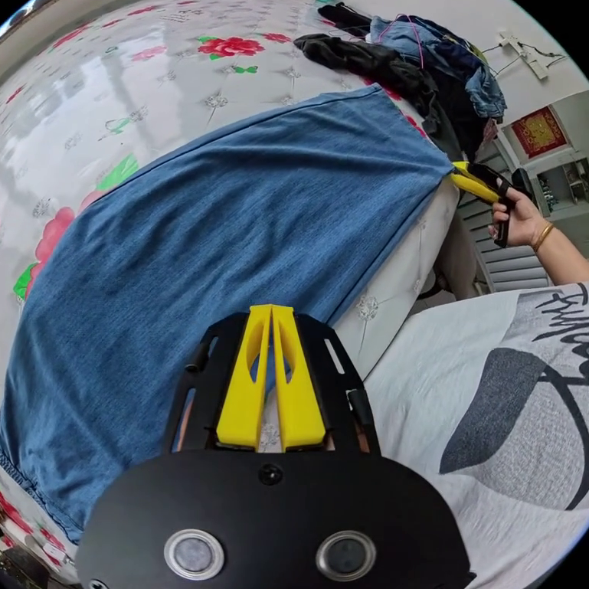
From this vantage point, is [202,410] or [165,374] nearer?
[202,410]

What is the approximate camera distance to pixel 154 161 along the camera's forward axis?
192 mm

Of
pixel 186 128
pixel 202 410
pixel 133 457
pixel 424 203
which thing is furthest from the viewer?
pixel 424 203

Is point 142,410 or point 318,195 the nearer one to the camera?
point 142,410

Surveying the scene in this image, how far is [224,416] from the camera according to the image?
0.204 feet

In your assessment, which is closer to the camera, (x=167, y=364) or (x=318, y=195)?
(x=167, y=364)

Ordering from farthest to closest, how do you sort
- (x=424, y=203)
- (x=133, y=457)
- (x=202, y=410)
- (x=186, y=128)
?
(x=424, y=203)
(x=186, y=128)
(x=133, y=457)
(x=202, y=410)

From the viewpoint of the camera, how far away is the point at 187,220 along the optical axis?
0.21m

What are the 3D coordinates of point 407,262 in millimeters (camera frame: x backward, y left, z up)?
(-310, -175, 51)

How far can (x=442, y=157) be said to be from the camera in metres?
0.41

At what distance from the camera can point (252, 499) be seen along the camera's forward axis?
0.04 m

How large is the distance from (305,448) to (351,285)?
0.22m

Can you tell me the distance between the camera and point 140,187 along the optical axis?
7.27 inches

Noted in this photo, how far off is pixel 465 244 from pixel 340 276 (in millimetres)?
847

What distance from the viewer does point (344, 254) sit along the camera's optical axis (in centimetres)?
25.7

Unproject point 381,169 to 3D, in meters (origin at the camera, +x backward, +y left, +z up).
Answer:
(-0.311, -0.146, 0.207)

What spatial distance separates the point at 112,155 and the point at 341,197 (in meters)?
0.33

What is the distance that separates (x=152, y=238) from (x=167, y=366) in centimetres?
13.6

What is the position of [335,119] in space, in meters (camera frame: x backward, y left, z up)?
(-0.299, -0.075, 0.300)

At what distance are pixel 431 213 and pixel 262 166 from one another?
318mm

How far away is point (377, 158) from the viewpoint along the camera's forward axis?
0.31 metres

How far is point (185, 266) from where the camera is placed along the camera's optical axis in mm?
206
